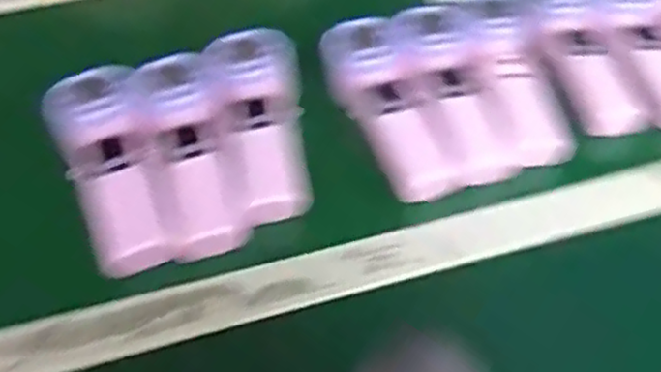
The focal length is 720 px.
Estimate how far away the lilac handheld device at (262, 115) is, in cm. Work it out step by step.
Edge pixels: (242, 30), (292, 217)
Real size: about 14.5 cm
Apparent size = sqrt((292 - 242)^2 + (217 - 30)^2) = 194 px
Depth = focal length * real size / apparent size = 720 * 14.5 / 194 = 53.8 cm
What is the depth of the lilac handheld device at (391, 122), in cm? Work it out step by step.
Edge pixels: (347, 21), (427, 201)
Real size: about 15.2 cm
Apparent size = sqrt((427 - 347)^2 + (201 - 21)^2) = 197 px
Depth = focal length * real size / apparent size = 720 * 15.2 / 197 = 55.6 cm
